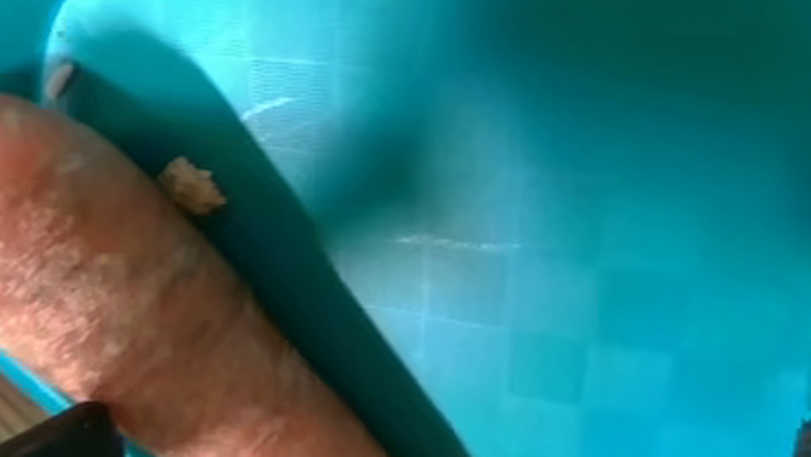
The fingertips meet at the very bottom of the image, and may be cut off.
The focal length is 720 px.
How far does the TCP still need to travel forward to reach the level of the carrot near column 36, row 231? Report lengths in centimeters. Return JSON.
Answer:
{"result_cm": 0.9}
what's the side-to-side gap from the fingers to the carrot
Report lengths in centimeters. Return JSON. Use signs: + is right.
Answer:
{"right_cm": -5.3}
